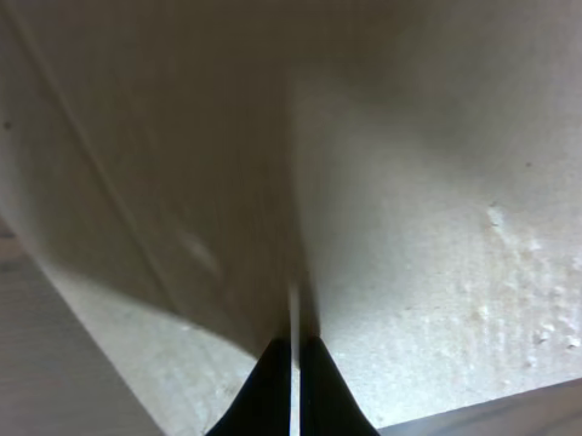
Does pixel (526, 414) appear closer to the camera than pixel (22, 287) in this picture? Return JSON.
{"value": false}
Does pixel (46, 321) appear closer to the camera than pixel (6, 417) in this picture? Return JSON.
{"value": true}
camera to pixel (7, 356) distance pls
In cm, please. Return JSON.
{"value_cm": 23.1}
